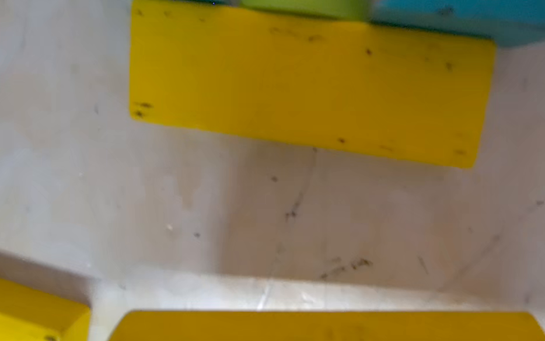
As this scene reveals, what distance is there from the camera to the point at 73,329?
5.07 inches

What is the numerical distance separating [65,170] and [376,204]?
9.7 cm

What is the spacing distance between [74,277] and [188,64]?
7.9 cm

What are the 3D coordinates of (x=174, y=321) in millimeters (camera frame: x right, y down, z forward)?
(-20, 30, 86)

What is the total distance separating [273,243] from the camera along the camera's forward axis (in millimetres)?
121

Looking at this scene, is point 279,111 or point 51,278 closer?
point 279,111

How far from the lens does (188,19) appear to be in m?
0.10

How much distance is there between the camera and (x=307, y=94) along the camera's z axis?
3.88 inches

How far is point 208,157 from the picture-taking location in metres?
0.12

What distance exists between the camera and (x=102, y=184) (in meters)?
0.13

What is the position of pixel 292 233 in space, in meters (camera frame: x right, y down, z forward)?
(0.007, 0.018, 0.119)

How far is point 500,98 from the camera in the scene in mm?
103

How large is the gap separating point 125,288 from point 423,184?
99 millimetres

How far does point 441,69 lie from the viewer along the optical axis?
0.09 m

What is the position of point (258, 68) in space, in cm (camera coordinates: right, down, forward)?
(-0.3, -2.4, 10.0)

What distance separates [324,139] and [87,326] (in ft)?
0.33

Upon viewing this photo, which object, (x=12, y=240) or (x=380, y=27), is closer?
(x=380, y=27)

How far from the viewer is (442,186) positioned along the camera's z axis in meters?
0.11

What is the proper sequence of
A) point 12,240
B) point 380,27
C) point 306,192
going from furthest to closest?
point 12,240, point 306,192, point 380,27

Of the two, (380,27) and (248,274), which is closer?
(380,27)

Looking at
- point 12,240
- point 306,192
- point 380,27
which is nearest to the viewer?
point 380,27

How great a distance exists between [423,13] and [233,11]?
4.6 cm

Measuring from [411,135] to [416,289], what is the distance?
0.05m
